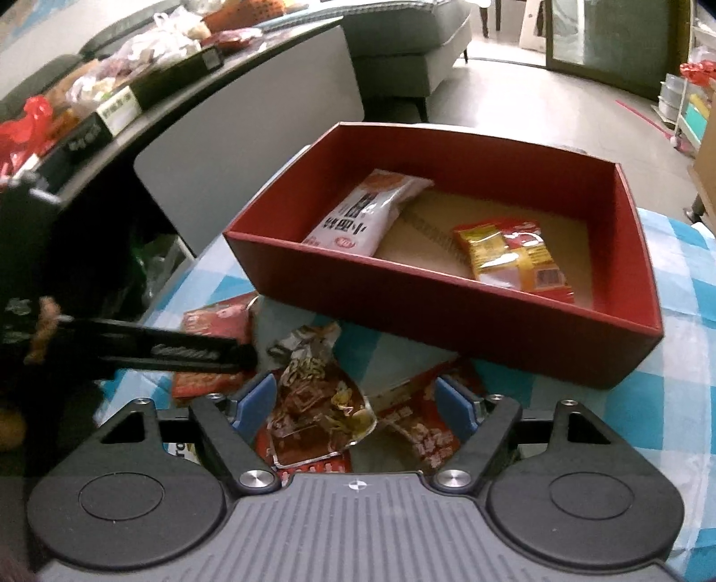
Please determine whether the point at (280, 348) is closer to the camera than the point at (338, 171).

Yes

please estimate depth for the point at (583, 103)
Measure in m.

0.920 m

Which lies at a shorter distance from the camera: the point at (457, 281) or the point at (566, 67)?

The point at (457, 281)

